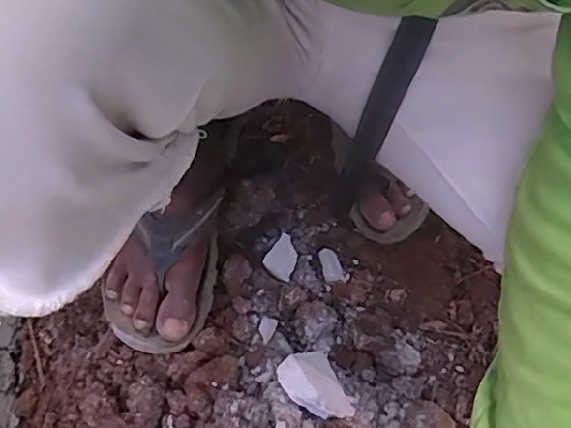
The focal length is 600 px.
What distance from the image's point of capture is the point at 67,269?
23.2 cm

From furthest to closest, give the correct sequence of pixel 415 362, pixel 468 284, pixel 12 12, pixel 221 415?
pixel 468 284 > pixel 415 362 > pixel 221 415 > pixel 12 12

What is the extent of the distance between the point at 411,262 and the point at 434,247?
0.124 feet

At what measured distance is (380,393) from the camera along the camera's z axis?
62.1 centimetres

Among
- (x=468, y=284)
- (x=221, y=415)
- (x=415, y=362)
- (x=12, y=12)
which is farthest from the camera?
(x=468, y=284)

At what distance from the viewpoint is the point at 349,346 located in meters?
0.616

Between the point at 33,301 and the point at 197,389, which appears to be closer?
the point at 33,301

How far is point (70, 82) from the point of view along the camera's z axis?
0.600 ft

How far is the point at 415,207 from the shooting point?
68.9 centimetres

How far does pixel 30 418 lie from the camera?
64.9 cm

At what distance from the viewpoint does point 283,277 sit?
628 mm

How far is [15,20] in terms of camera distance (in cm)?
17.2

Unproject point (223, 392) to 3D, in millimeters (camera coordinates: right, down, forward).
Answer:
(-55, 158, 526)

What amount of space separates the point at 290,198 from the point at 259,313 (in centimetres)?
15.1

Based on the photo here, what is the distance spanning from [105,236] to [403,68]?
242 mm

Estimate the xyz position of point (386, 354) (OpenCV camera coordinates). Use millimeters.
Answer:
(104, 144, 610)

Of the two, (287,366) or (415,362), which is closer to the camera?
(287,366)

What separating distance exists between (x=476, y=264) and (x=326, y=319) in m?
0.209

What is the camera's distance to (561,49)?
0.977 ft

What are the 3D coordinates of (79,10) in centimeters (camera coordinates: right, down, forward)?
(-6.3, -6.2, 18.1)

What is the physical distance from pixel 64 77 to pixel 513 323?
0.277 metres

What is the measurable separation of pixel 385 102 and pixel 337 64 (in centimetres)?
4.6

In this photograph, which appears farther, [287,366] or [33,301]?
[287,366]
